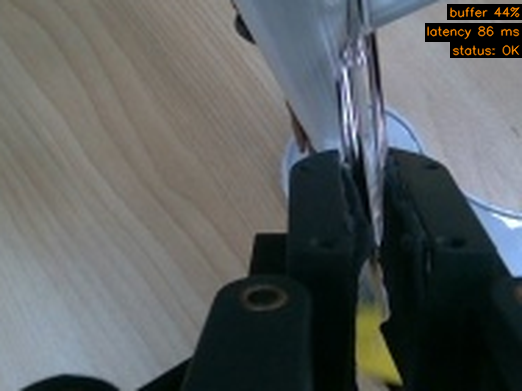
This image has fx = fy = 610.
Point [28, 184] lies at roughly 28.9 centimetres from the camera.
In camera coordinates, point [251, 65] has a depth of 27.3 centimetres.
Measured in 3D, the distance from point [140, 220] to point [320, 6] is 19.8 centimetres.
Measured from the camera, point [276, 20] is 9.0 centimetres away.
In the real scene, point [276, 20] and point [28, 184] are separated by 22.8 centimetres, point to point.
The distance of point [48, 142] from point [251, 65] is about 10.2 centimetres.
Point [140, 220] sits 27.1 centimetres from the camera.
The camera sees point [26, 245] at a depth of 28.3 centimetres.
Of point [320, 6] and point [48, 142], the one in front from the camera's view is point [320, 6].
